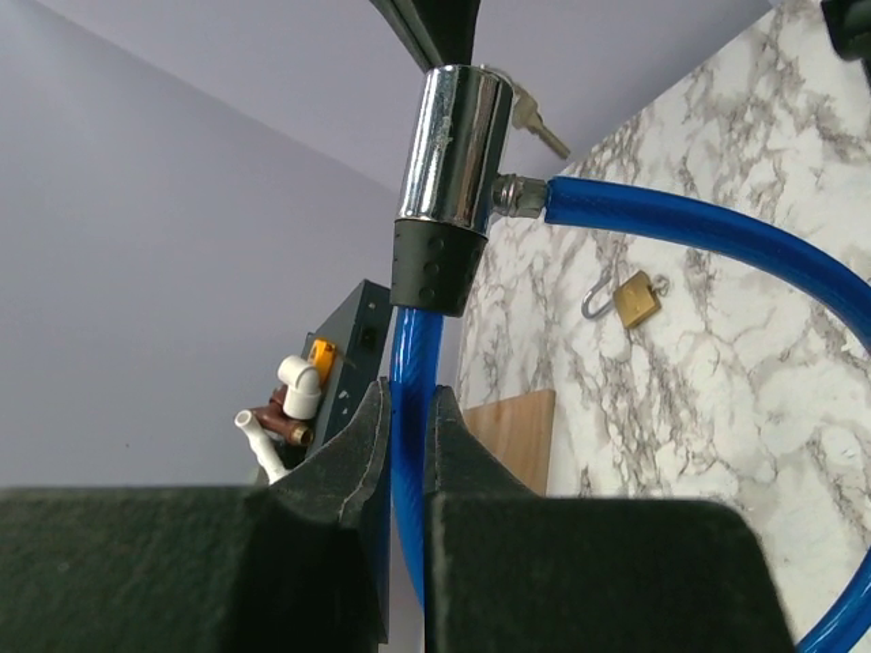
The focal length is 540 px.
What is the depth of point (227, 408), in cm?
79.3
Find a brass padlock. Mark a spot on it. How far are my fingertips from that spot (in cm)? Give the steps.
Where the fingertips would meet: at (416, 400), depth ≈ 14.9 cm
Brass padlock: at (636, 302), depth ≈ 68.6 cm
Ahead = object depth − fingertip depth = 68.6 − 14.9 = 53.7 cm
Right of the fingertips ≈ 26.0 cm
Down from the fingertips ≈ -5.8 cm
Distance = √(ahead² + right² + down²) = √(53.7² + 26.0² + (-5.8)²) = 59.9 cm
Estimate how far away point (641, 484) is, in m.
0.593
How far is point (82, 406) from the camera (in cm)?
69.7
